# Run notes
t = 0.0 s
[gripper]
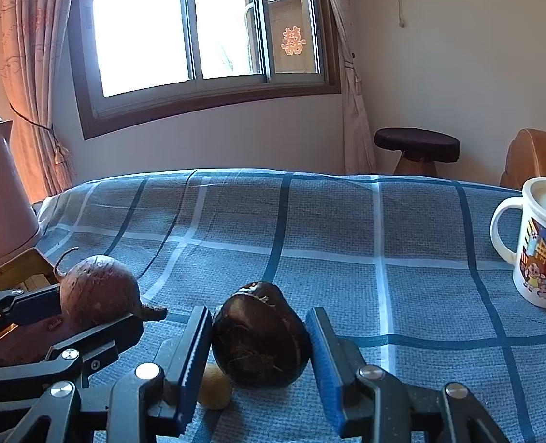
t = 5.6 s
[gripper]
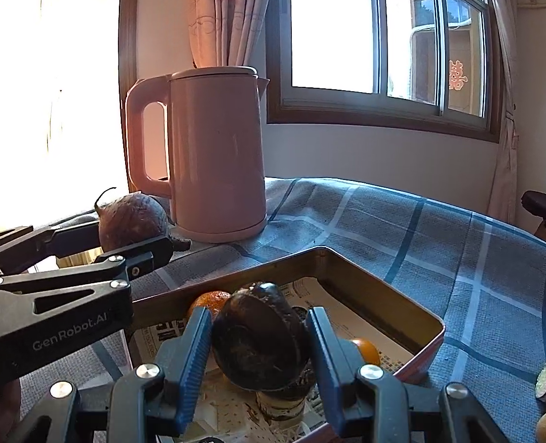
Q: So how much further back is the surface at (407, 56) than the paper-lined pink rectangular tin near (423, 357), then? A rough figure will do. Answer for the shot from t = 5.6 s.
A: About 118 cm further away.
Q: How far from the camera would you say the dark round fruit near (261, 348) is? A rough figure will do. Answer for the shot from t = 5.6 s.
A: It's roughly 10 cm from the lens.
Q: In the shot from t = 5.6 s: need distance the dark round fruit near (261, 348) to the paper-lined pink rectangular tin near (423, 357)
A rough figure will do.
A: It comes to 13 cm.
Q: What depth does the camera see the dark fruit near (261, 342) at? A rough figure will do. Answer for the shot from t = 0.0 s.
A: 10 cm from the camera.
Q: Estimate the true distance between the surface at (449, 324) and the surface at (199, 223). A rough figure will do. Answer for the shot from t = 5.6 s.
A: I get 32 cm.
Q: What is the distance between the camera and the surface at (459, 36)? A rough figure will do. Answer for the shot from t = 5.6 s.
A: It's about 143 cm away.
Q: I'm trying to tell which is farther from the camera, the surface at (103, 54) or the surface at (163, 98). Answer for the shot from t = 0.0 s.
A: That's the surface at (163, 98).
